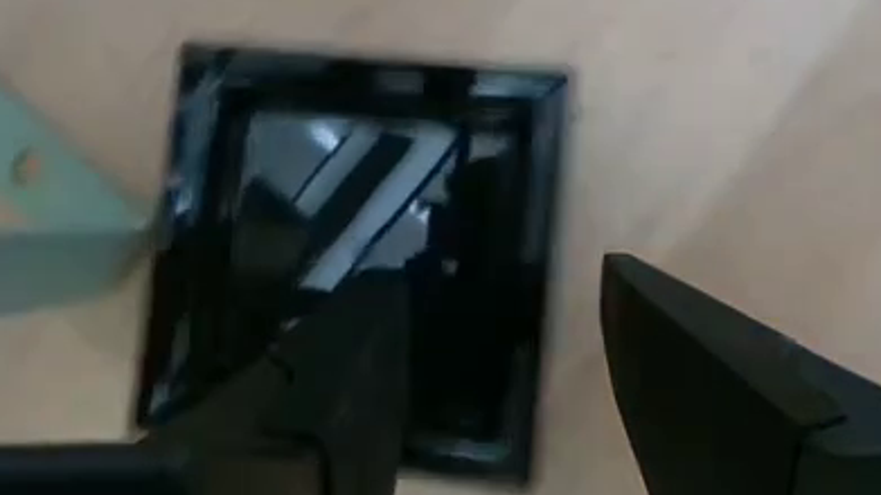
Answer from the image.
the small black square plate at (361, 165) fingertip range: 30 millimeters.
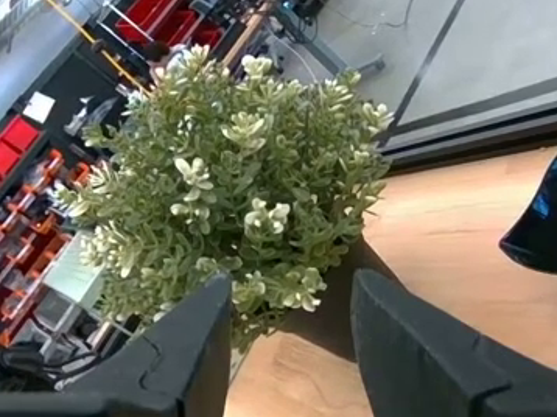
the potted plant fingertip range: 141 millimeters.
